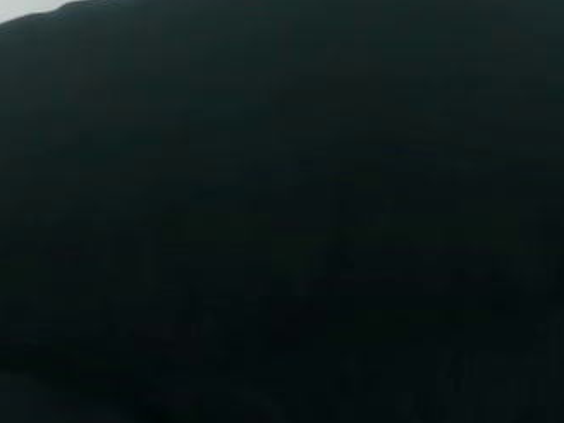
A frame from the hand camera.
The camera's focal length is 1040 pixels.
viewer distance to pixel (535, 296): 0.383 meters.
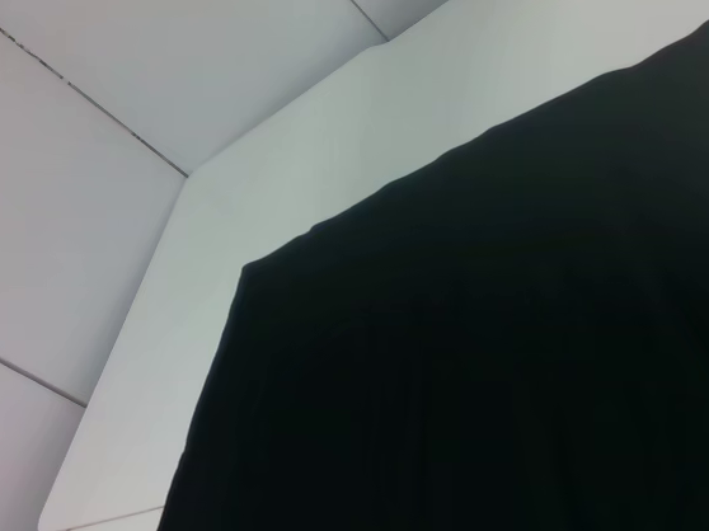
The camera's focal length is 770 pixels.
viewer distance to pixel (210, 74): 1.129 meters.
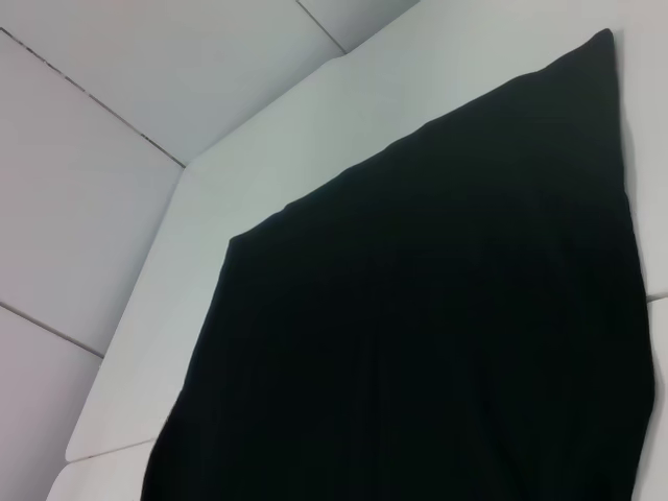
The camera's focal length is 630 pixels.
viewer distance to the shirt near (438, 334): 0.495 meters.
